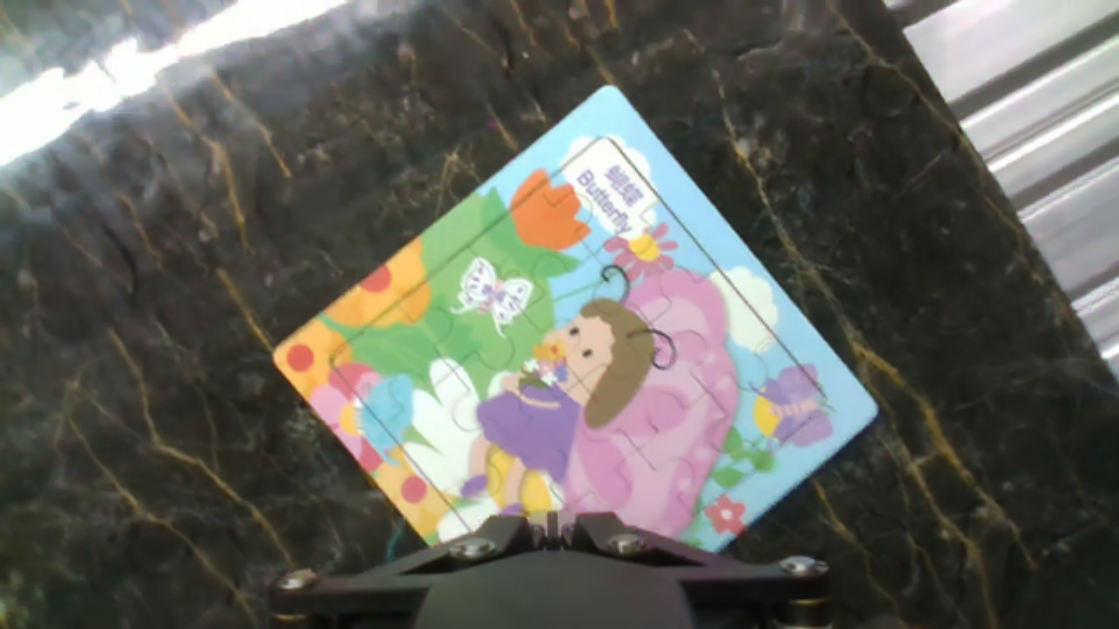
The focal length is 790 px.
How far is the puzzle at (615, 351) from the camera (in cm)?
26.9
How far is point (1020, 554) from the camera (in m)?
0.280
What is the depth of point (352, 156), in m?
0.268
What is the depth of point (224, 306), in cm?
26.6
